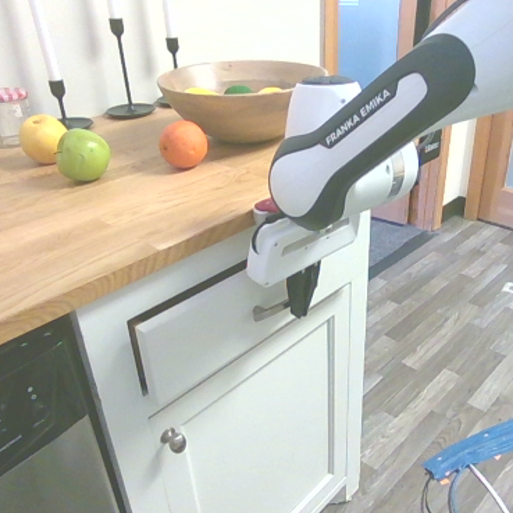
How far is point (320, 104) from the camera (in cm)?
61.8
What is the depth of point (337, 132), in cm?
50.5
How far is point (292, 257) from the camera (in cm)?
72.0
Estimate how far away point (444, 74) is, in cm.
43.1
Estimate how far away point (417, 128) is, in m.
0.459
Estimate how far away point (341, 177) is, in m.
0.515
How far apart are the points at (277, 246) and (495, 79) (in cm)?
34.2
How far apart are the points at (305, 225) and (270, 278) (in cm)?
15.4
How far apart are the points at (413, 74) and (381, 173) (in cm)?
14.2
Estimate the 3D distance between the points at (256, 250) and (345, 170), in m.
0.213
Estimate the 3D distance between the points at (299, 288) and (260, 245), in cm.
12.5
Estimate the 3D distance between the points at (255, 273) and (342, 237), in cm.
15.9
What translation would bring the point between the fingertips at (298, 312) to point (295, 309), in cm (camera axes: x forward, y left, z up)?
-1.3, 0.4, 0.6
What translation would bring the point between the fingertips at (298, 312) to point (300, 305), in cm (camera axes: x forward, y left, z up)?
-2.5, -0.5, 1.3
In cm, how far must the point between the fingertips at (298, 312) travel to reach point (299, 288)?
6.1
